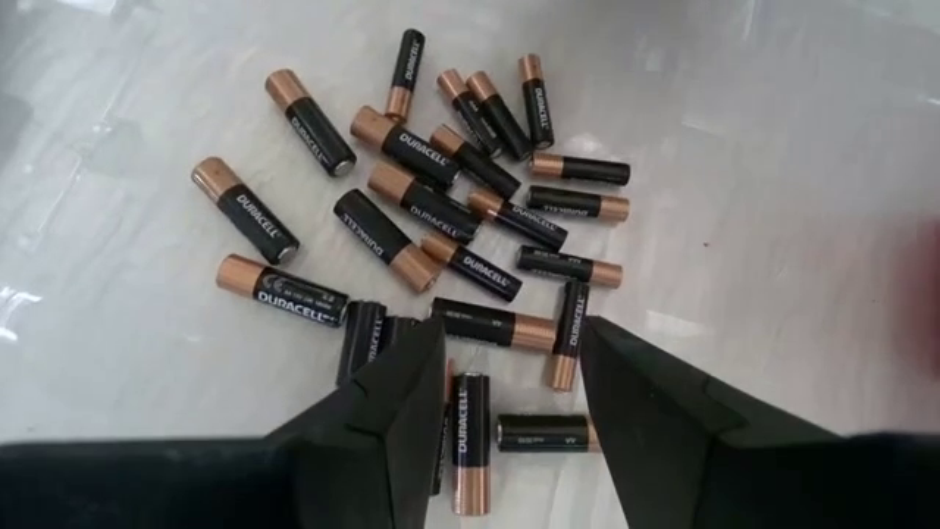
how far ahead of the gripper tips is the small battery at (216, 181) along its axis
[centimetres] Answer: roughly 8.5 cm
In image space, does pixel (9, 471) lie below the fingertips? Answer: yes
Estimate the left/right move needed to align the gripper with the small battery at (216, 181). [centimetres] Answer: 10.6 cm to the left
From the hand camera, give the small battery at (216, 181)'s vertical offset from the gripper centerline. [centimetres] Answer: 2.0 cm up
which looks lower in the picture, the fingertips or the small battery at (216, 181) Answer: the fingertips
